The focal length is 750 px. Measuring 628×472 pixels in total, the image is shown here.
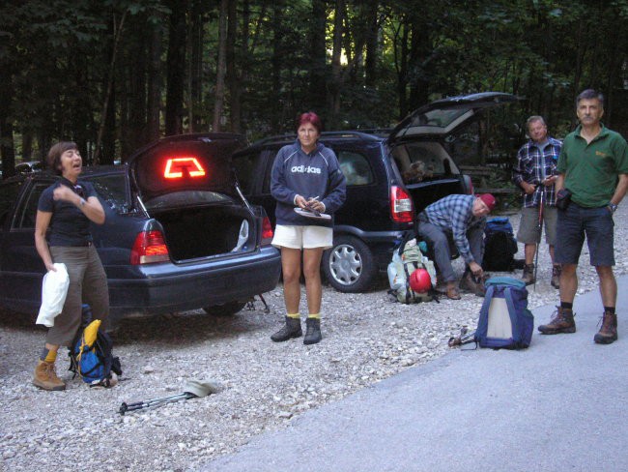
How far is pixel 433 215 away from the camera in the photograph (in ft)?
28.6

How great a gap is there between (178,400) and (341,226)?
4.16 metres

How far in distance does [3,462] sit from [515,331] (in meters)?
3.89

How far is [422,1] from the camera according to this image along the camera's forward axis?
16734 mm

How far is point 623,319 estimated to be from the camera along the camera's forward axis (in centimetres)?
699

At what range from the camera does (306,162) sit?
6648 mm

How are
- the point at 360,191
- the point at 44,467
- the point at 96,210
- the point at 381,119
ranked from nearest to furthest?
the point at 44,467 < the point at 96,210 < the point at 360,191 < the point at 381,119

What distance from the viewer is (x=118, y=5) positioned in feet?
35.6

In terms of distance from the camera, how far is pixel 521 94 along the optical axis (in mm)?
23766

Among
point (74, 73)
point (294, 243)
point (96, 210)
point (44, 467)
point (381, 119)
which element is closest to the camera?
point (44, 467)

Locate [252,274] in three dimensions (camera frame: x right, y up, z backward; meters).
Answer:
(-0.57, -0.35, -6.94)

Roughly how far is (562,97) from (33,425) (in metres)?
24.0

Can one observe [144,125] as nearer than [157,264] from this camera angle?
No

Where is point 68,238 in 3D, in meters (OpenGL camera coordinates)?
(-1.84, -0.02, -5.62)

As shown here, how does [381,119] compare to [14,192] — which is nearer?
[14,192]

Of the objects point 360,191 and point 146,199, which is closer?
point 146,199

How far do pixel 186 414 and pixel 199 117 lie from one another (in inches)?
617

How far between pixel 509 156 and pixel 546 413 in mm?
17453

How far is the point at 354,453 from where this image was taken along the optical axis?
418 cm

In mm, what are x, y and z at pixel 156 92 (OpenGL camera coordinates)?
(-4088, 3713, -19406)

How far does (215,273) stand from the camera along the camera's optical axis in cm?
664

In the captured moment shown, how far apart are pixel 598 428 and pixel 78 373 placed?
3697 mm

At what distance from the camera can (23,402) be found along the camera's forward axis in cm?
534
